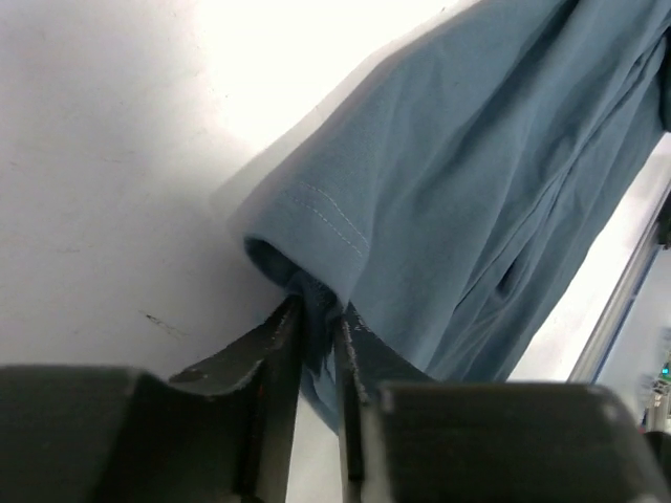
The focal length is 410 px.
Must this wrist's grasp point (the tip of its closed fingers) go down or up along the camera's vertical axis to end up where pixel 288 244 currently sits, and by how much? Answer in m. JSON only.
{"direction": "up", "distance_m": 0.021}

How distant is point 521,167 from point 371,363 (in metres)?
0.177

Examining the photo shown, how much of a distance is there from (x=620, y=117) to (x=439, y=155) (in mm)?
196

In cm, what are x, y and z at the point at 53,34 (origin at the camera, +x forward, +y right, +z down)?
(8.7, -6.0, -4.7)

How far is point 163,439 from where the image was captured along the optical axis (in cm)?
5.1

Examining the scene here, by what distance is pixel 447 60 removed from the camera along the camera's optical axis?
0.168m

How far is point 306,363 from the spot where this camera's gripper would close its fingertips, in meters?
0.024

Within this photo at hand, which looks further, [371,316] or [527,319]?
[527,319]

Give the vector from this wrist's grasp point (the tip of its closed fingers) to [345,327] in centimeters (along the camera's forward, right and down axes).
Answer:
(-2.1, 0.9, 0.5)

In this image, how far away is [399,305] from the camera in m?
0.176

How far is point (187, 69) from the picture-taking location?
10.7 centimetres

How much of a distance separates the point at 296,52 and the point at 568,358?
39.8 cm

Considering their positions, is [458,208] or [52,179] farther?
[458,208]

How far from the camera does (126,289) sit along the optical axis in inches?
4.35

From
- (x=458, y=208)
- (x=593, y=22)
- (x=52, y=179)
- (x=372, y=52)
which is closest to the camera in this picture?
(x=52, y=179)

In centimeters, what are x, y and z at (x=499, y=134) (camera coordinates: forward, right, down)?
(18.9, 7.7, -5.5)

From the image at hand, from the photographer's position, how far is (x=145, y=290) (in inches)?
4.49

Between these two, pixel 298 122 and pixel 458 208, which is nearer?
pixel 298 122

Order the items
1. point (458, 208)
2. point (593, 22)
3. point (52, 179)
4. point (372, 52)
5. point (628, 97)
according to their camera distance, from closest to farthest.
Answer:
1. point (52, 179)
2. point (372, 52)
3. point (458, 208)
4. point (593, 22)
5. point (628, 97)

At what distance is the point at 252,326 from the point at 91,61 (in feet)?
0.240

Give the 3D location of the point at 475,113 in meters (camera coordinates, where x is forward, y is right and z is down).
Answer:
(0.187, 0.065, -0.064)

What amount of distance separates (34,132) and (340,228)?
0.291 feet

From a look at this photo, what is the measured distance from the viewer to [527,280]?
0.245m

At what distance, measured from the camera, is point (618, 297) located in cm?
46.1

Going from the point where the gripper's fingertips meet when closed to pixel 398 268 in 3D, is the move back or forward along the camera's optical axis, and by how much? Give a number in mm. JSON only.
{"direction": "forward", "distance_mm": 26}

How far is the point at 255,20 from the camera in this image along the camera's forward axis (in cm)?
11.6

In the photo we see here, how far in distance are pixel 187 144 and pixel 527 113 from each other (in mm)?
165
